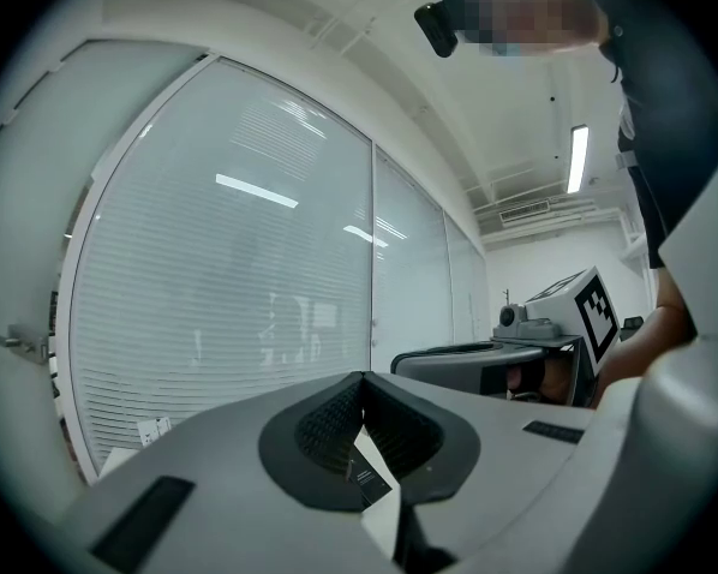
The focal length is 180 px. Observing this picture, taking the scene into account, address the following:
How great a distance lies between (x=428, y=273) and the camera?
129.1cm

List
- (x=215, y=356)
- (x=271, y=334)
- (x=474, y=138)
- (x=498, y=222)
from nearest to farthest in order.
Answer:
(x=215, y=356) < (x=271, y=334) < (x=474, y=138) < (x=498, y=222)

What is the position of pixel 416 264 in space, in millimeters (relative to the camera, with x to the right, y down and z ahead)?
(384, -150, 1184)

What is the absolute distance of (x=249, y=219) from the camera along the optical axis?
1.755ft

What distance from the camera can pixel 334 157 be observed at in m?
0.816

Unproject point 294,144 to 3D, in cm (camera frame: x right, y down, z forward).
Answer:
(-29.0, -64.1, 66.5)

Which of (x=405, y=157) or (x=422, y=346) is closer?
(x=422, y=346)

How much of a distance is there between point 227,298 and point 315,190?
559 mm

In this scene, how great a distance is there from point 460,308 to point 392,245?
117.8 cm

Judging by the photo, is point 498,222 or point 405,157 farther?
point 498,222

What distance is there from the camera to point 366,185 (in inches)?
37.56

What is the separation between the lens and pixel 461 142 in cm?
179.7

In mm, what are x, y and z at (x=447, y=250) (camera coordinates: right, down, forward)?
(861, -357, 1646)

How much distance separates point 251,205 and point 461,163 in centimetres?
296.4

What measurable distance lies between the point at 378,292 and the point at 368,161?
2.683 ft

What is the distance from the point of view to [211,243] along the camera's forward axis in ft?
1.488

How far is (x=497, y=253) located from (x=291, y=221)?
12.279ft

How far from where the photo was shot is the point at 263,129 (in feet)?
1.857

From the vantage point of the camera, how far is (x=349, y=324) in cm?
77.9

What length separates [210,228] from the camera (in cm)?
45.2

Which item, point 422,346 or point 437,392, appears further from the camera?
point 422,346

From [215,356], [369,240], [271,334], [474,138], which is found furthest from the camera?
[474,138]

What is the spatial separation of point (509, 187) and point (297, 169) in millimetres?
3468
